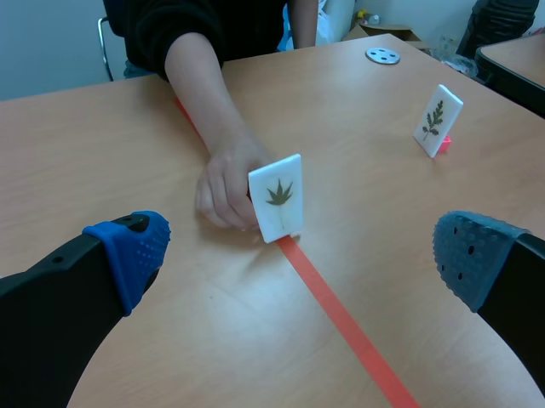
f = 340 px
(1) Give me the direct distance from the surface at (200, 14) to the surface at (385, 22). In mm, please. Answer in JSON.
Solution: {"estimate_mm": 2214}
(2) How far away from the viewer does the surface at (418, 332) sit in mm? Answer in JSON.
Solution: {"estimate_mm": 320}
(3) Guess how far the surface at (312, 224) is from the lens. In mm, please. Answer in JSON.
Solution: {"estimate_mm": 392}
(4) Tell me the distance from the viewpoint to the surface at (453, 206). In mm, please. Answer in JSON.
Solution: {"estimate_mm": 433}
(5) Quick one: the surface at (71, 378) or the surface at (404, 28), which is farther out from the camera? Answer in JSON.
Solution: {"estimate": "surface at (404, 28)"}
